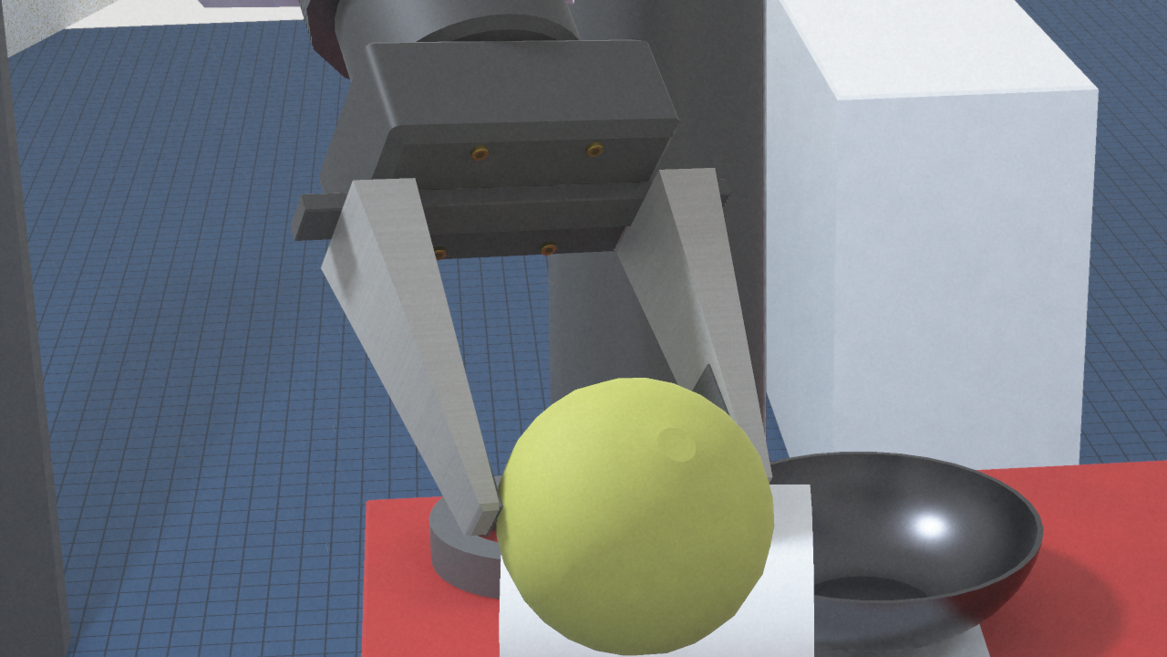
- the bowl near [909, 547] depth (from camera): 4.5 feet
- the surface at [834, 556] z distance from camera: 4.5 feet
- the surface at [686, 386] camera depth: 2.3 feet
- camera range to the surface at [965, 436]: 10.0 feet
